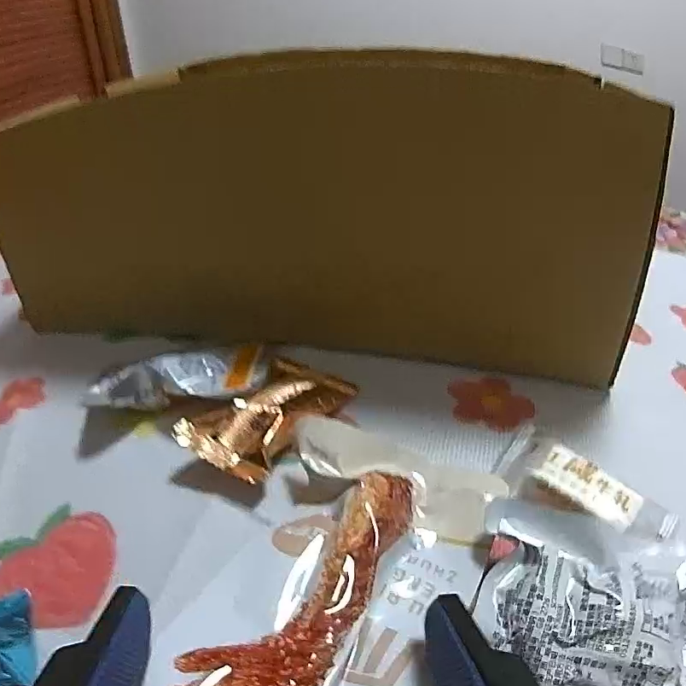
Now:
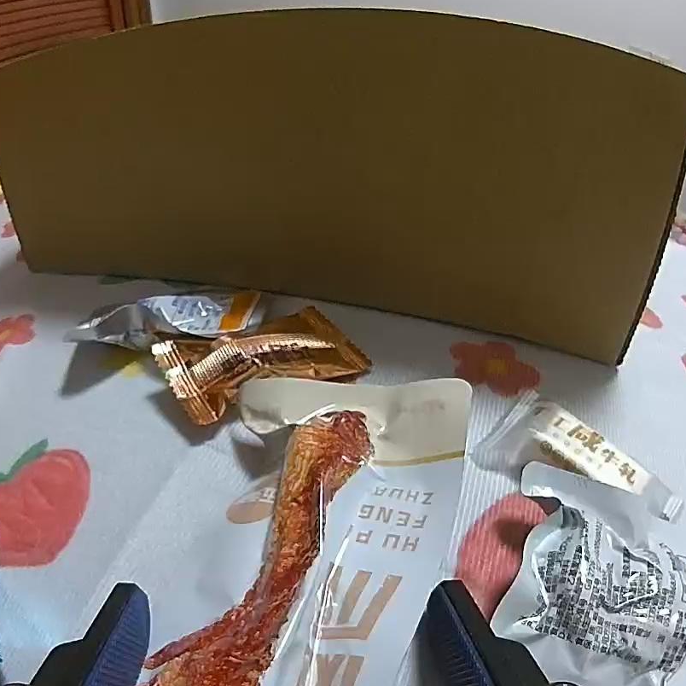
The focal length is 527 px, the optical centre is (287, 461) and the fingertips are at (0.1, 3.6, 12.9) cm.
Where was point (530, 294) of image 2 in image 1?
[521, 330]
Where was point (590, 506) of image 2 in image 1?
[562, 539]
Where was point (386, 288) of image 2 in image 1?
[383, 333]
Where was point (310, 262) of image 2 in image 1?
[307, 312]
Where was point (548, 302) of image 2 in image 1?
[537, 335]
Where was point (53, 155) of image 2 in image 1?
[50, 219]
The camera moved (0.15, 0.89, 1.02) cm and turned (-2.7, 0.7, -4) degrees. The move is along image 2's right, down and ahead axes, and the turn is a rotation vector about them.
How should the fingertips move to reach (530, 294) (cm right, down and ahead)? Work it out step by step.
In image 1: (521, 330)
Lens distortion: too large to triangulate
Depth by eye ~ 17.6 cm
Right of the camera ~ 9.1 cm
Down from the camera ~ -6.3 cm
From the fingertips = (right, down, depth) - fingertips = (9.1, -6.3, 17.6) - (0.1, 3.6, 12.9) = (9.0, -9.9, 4.7) cm
Between the fingers? no
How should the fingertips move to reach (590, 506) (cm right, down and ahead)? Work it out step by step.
In image 1: (562, 539)
Lens distortion: too large to triangulate
Depth by eye ~ 12.0 cm
Right of the camera ~ 7.9 cm
Down from the camera ~ 1.2 cm
From the fingertips = (right, down, depth) - fingertips = (7.9, 1.2, 12.0) - (0.1, 3.6, 12.9) = (7.8, -2.4, -0.9) cm
Between the fingers? no
